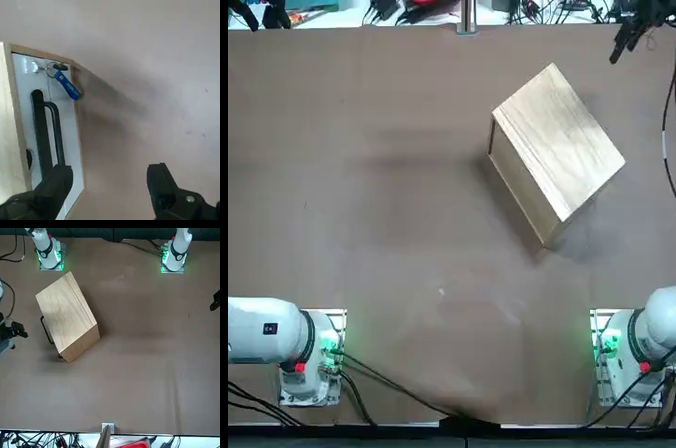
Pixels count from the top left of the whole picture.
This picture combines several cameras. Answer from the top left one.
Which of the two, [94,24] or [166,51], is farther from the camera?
[94,24]

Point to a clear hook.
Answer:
(34,67)

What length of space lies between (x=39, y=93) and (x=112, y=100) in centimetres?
18.1

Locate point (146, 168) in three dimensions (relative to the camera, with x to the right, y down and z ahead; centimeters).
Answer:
(9.2, 14.8, 43.7)

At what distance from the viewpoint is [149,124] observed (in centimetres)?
41.7

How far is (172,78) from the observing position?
389mm

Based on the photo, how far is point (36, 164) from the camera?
28.8 cm

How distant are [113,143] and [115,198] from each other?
6.13 inches

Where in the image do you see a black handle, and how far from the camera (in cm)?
(57, 131), 29.6 cm

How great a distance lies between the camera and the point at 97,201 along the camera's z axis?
48.5 cm

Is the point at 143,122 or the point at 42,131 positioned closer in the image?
the point at 42,131

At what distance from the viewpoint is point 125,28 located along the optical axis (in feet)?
1.30

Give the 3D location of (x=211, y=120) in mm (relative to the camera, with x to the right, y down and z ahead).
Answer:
(228, 23, 382)

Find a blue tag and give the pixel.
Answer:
[67, 85]

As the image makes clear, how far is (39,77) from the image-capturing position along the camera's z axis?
29.5cm

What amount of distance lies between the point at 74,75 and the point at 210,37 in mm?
317

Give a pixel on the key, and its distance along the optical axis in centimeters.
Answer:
[60, 66], 34.0 centimeters

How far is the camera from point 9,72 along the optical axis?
243 millimetres

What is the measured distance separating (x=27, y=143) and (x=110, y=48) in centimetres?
26.9

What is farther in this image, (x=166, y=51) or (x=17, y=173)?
(x=166, y=51)

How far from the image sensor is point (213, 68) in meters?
0.36

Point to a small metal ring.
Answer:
[51, 70]
